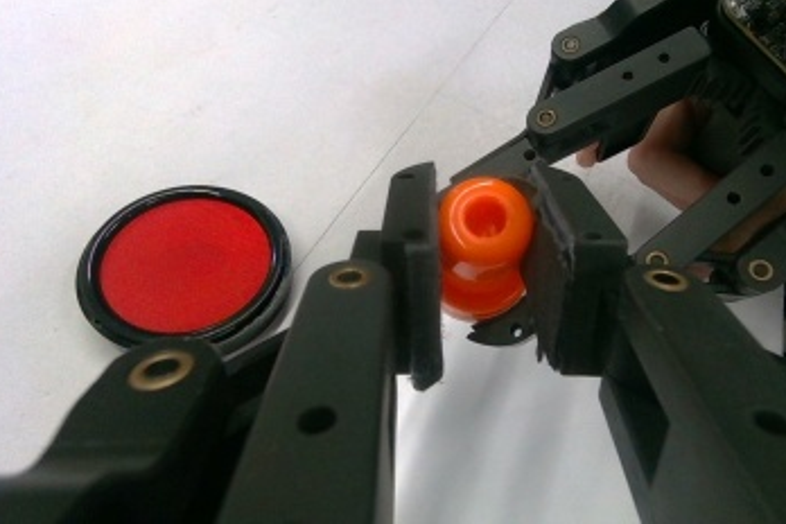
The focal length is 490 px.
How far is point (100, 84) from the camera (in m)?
0.223
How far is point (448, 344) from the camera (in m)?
0.187
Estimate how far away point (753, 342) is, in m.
0.062
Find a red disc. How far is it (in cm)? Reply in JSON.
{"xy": [186, 260], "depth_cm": 17.2}
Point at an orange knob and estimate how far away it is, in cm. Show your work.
Position in the image: (484, 208)
Edge pixels: (485, 179), (485, 317)
Apparent size = 317 - 179 = 138 px
True size ≈ 3.0 cm
Depth = focal length * true size / apparent size = 490 * 3.0 / 138 = 10.7 cm
